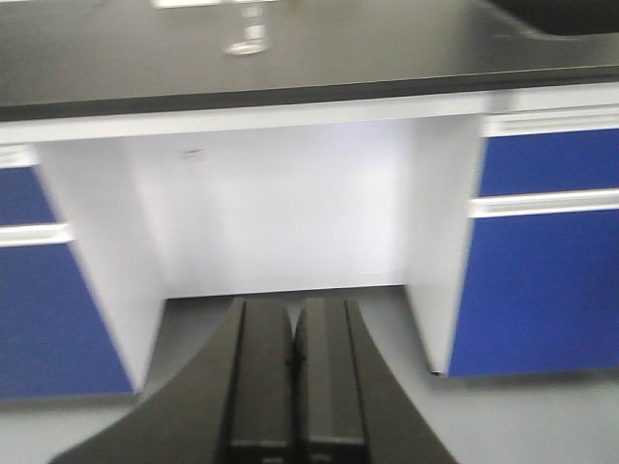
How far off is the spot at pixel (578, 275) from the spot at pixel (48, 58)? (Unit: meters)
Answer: That's roughly 0.974 meters.
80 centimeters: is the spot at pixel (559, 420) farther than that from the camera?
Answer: Yes.
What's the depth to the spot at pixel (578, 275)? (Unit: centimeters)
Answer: Roughly 83.8 centimeters.
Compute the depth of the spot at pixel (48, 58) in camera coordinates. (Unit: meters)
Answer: Roughly 0.802 meters.
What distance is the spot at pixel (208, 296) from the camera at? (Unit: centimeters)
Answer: The camera is 132.0 centimeters from the spot at pixel (208, 296).
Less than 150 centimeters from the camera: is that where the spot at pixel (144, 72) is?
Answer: Yes.
